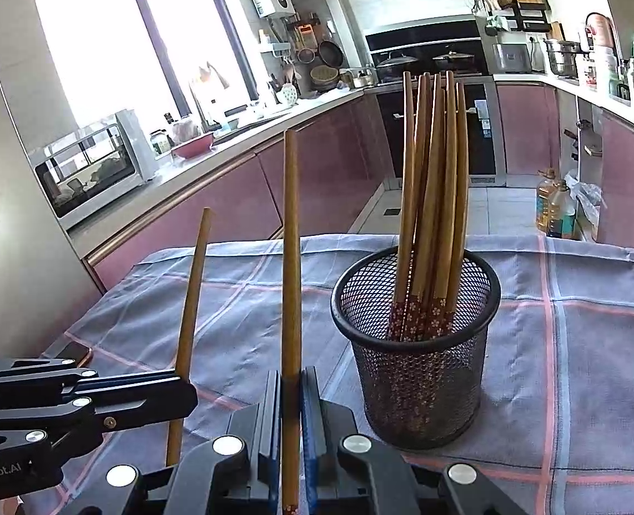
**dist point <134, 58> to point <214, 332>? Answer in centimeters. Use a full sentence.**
A straight line from point <134, 58> to point <214, 332> would be 177.7 centimeters long.

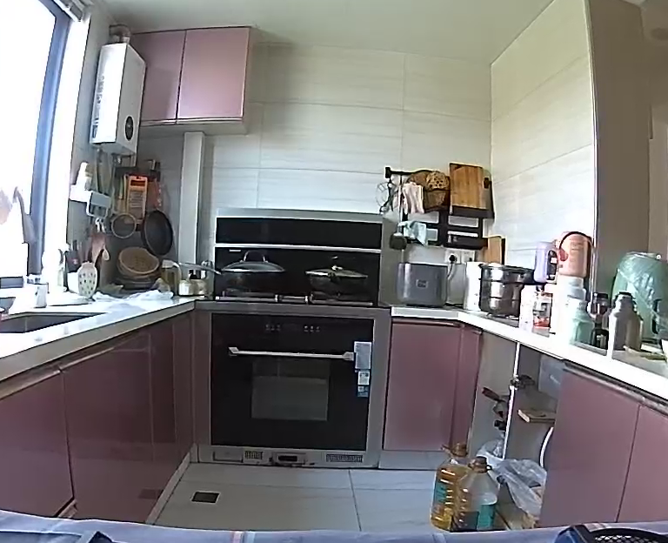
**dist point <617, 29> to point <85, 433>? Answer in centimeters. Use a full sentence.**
A straight line from point <617, 29> to point <85, 433> would be 238.3 centimeters long.

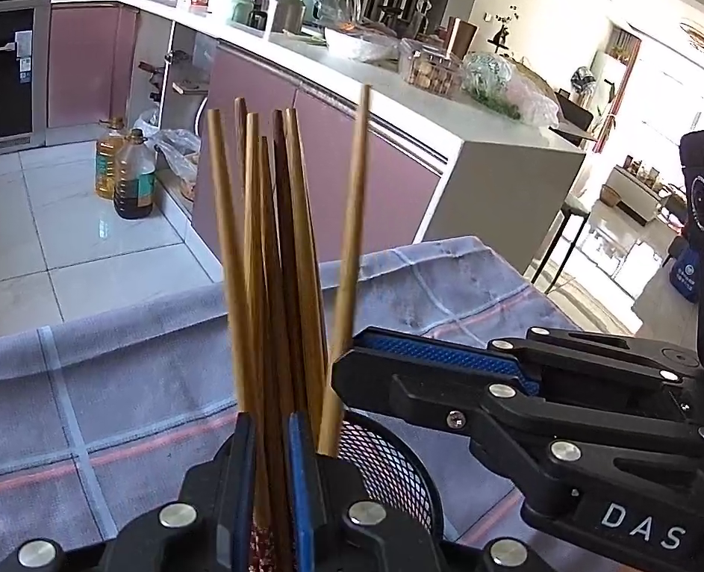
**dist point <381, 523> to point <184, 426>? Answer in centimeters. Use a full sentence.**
A straight line from point <381, 523> to point <184, 426> would be 21.3 centimeters long.

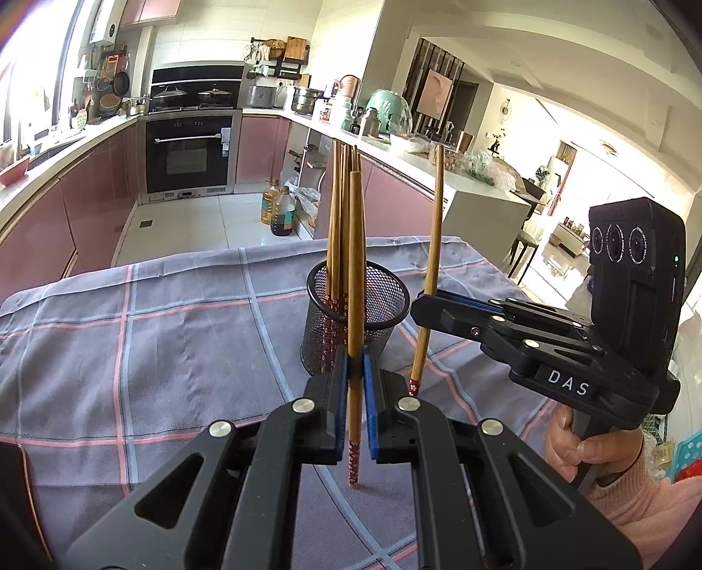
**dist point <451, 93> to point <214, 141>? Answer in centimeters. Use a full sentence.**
A straight line from point <451, 93> to point <214, 141> would be 347.3 centimeters long.

